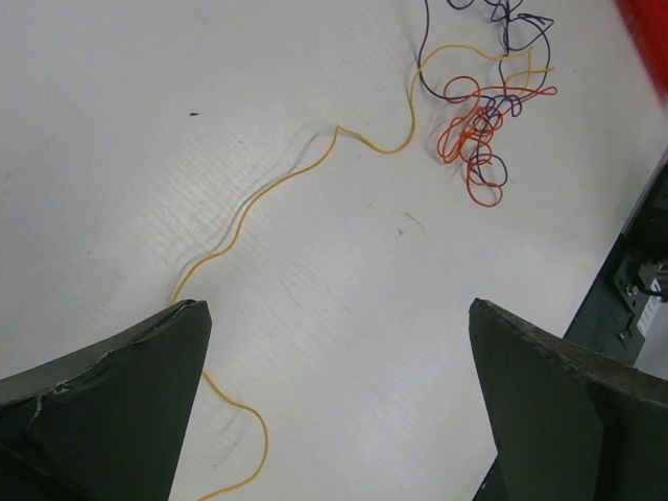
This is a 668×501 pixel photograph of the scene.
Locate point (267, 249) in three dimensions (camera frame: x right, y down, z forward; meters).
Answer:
(-0.046, 0.000, 0.316)

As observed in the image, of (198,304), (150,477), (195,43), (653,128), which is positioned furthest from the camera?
(653,128)

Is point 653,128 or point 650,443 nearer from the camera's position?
point 650,443

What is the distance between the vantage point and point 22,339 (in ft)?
0.824

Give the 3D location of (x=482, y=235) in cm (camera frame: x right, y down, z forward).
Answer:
(13.7, -1.4, 41.3)

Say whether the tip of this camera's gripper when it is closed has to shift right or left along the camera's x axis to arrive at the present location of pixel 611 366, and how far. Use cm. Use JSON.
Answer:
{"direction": "right", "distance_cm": 5.4}

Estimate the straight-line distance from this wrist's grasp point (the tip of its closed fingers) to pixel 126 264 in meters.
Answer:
0.179

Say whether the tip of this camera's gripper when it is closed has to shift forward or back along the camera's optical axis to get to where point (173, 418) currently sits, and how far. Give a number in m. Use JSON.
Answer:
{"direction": "back", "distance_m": 0.029}

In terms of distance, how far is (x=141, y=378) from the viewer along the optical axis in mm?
101

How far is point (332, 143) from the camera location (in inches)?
13.27

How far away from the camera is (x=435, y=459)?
395 mm

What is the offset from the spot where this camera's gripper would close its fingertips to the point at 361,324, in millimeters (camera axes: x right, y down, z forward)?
(20, 38, 205)

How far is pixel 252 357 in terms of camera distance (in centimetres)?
31.4

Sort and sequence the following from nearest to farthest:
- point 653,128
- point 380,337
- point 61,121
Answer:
point 61,121, point 380,337, point 653,128

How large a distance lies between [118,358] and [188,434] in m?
0.230

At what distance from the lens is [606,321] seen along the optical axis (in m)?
0.512

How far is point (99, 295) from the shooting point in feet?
0.881

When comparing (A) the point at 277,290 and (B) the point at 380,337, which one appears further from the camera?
(B) the point at 380,337

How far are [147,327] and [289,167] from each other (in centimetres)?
22.2

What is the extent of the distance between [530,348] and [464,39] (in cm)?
36.9

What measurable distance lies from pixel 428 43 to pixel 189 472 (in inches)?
14.66

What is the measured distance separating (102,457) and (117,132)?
0.232 meters

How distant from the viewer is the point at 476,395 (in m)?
0.416

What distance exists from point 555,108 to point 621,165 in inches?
5.13

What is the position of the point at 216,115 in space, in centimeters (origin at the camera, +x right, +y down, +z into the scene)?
(-7.7, -8.8, 29.8)

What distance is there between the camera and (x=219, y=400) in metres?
0.303

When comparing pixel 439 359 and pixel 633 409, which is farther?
pixel 439 359
